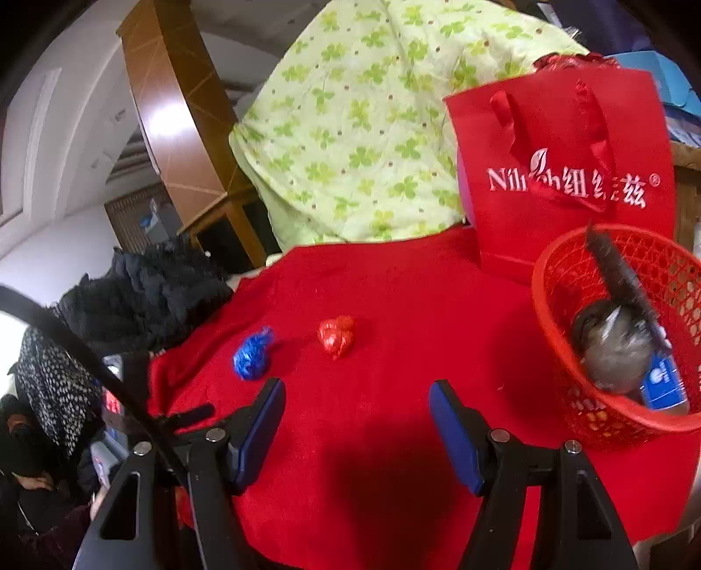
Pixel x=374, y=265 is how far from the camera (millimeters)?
731
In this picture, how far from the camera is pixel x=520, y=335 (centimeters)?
31.8
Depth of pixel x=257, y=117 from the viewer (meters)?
1.003
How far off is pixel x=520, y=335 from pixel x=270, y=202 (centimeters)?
120.7
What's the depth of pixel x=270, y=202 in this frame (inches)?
46.7
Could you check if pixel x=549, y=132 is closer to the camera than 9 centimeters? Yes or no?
no
